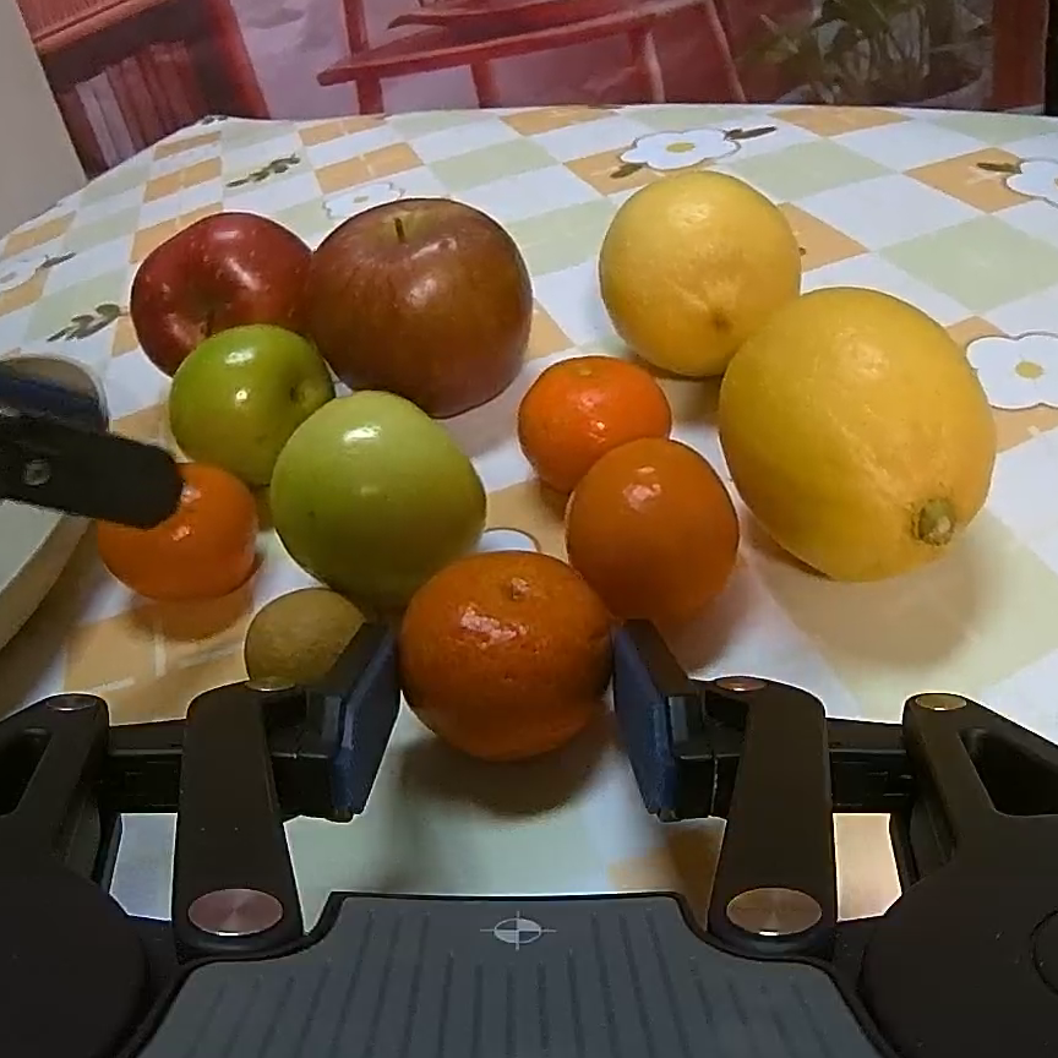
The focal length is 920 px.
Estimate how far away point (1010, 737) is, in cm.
7.8
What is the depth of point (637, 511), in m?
0.18
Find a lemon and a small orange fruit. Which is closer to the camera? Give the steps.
Lemon: at (857, 438), depth ≈ 15.5 cm
Small orange fruit: at (593, 405), depth ≈ 21.5 cm
Compare the depths: 15.5 < 21.5
Closer to the camera: lemon
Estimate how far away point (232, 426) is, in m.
0.24
